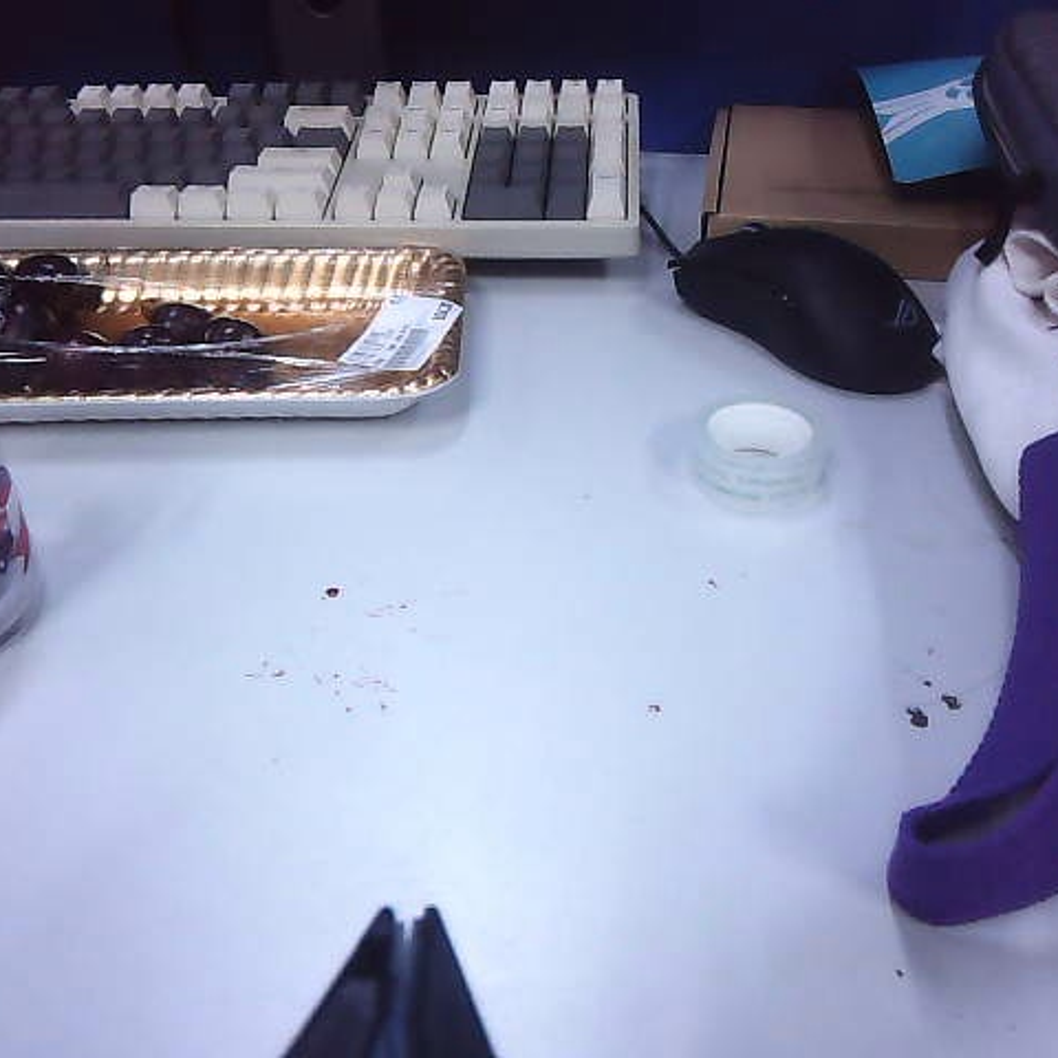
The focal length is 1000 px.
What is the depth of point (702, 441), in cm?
35.7
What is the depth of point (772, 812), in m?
0.248
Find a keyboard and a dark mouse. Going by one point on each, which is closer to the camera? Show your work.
Keyboard: pixel (519, 166), depth ≈ 50.3 cm
Dark mouse: pixel (803, 292), depth ≈ 40.7 cm
Depths: 40.7 < 50.3
Answer: dark mouse
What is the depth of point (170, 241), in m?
0.482
